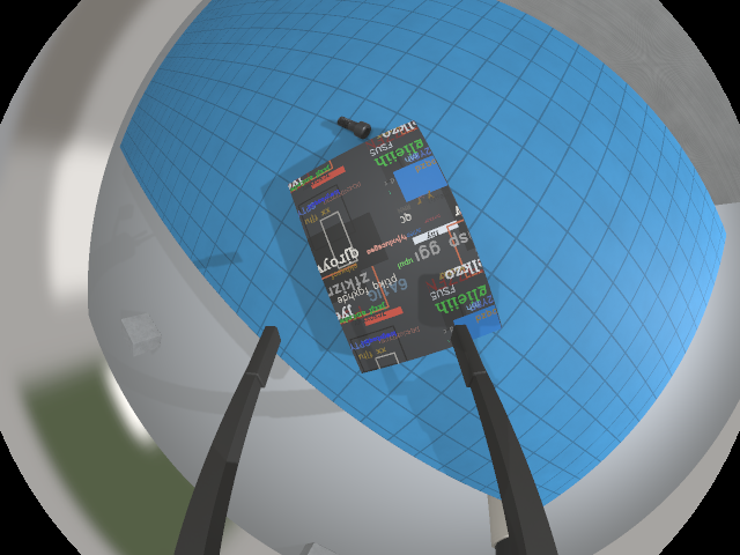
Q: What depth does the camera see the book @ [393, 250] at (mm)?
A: About 218 mm
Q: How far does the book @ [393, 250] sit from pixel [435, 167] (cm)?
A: About 8.4 cm
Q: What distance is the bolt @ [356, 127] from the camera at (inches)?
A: About 8.9 in
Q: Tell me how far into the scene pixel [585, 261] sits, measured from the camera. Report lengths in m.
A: About 0.196 m
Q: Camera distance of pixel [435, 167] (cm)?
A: About 20.0 cm
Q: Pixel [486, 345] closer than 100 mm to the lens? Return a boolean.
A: False
